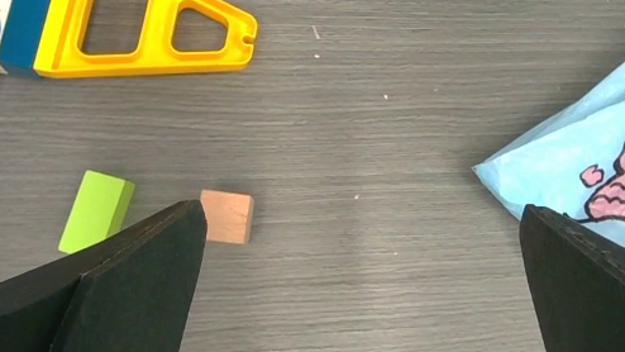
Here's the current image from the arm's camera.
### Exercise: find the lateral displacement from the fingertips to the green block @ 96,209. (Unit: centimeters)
left: 16.1 centimeters

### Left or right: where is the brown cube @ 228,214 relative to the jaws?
left

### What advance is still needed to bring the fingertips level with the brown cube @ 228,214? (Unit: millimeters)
around 98 millimeters

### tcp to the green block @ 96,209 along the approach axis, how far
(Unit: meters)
around 0.099 meters

